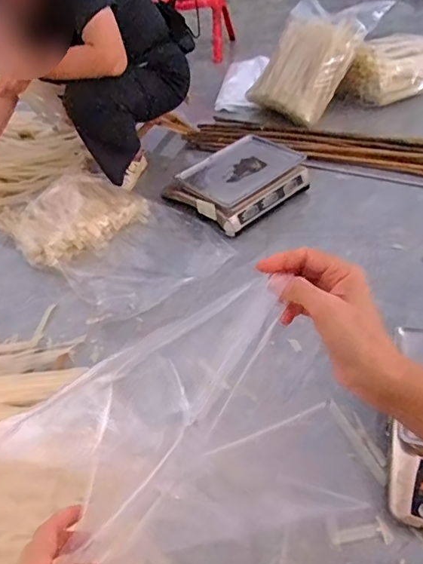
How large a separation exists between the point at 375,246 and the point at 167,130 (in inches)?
33.33

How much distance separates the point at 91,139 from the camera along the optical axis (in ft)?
4.581

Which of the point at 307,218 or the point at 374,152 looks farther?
the point at 374,152

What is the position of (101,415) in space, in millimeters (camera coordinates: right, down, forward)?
(-224, 272, 951)

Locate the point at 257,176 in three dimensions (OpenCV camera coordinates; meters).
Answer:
(0.133, -0.306, 1.361)

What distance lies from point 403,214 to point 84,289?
878mm

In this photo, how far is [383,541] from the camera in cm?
72.8

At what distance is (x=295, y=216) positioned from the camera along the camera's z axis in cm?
133.8

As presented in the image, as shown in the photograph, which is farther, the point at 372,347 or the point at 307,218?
the point at 307,218

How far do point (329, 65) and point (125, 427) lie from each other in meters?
1.325

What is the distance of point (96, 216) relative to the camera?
1.254 meters

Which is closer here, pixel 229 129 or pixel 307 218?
pixel 307 218

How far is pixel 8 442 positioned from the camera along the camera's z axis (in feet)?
2.807

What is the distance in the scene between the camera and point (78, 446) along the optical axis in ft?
2.915

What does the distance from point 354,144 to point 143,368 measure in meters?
0.978

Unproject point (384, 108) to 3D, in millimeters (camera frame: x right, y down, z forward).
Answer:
(661, -666, 1798)

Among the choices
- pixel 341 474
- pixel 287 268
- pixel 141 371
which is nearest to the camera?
pixel 287 268

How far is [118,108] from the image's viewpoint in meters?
1.393

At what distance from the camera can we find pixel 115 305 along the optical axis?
1.150m

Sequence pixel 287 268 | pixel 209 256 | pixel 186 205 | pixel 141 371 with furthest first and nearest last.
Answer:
pixel 186 205, pixel 209 256, pixel 141 371, pixel 287 268

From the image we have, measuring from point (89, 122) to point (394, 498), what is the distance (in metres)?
1.211

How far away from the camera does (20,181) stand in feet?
5.272

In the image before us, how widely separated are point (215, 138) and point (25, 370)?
1100 millimetres
